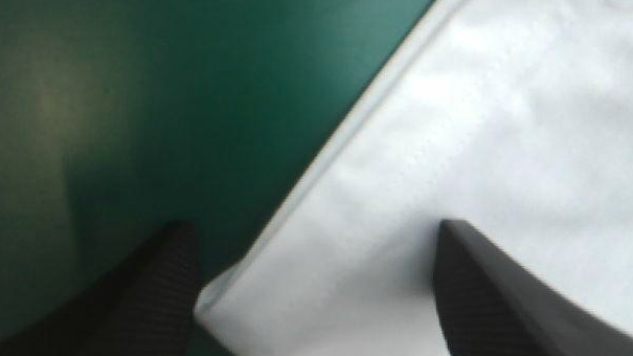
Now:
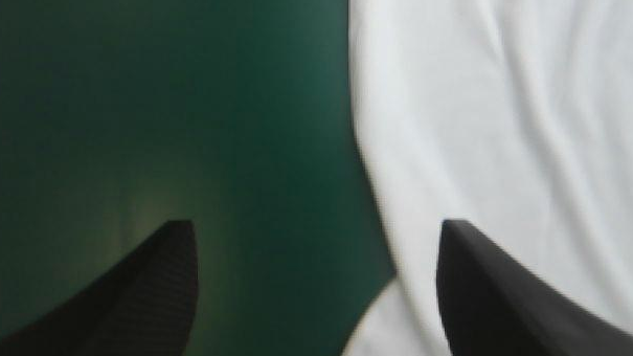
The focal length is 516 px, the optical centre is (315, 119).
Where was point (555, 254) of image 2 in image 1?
out of view
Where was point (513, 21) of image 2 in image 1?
out of view
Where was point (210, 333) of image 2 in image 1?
out of view
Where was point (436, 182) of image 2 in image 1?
[508, 106]
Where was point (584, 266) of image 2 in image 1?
out of view
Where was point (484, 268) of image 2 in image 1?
on the gripper
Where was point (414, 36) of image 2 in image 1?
out of view
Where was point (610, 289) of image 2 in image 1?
out of view
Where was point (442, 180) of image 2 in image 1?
[520, 101]
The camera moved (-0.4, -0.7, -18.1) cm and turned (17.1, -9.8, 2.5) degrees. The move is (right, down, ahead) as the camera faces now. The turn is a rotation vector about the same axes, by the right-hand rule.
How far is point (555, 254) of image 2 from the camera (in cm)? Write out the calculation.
In image 1: out of view, so can't triangulate
Estimated depth ≈ 27.7 cm
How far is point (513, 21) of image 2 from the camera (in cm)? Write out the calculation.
In image 1: out of view, so can't triangulate
Estimated depth ≈ 29.5 cm
